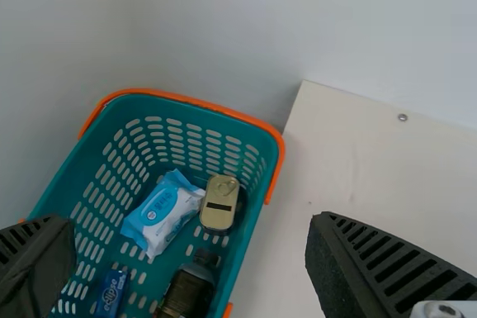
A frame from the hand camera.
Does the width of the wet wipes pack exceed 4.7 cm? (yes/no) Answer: Yes
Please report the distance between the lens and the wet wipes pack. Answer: Its depth is about 54.0 cm.
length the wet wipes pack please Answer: Estimated 14.1 cm.
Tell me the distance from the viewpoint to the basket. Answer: 47.9 cm or so.
